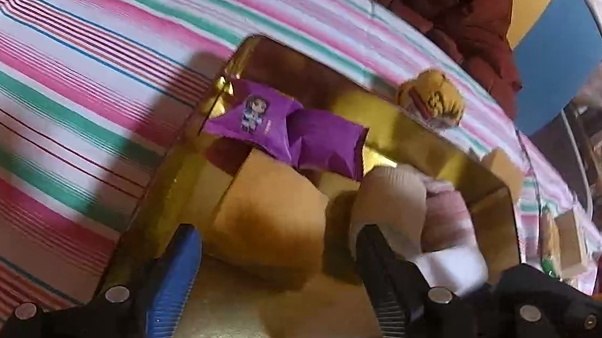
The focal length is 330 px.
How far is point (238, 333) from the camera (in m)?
0.154
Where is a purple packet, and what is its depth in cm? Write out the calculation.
Position in the image: (328, 141)
Opposite edges: (288, 133), (362, 150)
Size in the image = √((362 - 288)² + (150 - 133)²) = 76 px
Actual size ≈ 5.0 cm
Distance from the camera = focal length · actual size / size in the image = 330 · 5.0 / 76 = 21.7 cm
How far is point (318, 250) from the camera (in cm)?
16.1
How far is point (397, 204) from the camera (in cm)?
18.9
